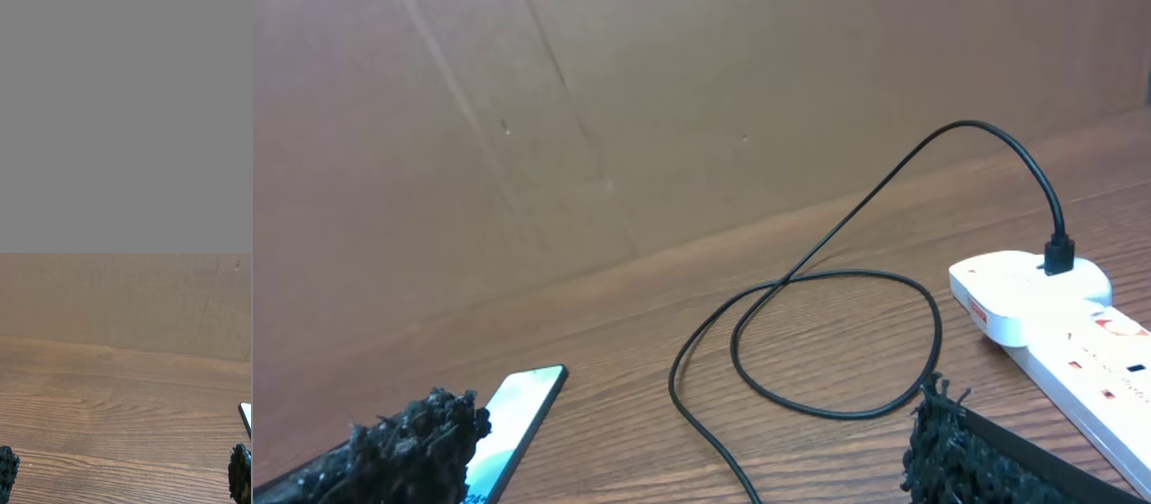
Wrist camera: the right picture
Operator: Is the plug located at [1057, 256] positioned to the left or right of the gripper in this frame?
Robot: Right.
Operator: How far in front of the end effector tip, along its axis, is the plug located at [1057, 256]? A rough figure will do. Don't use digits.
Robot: Seventeen centimetres.
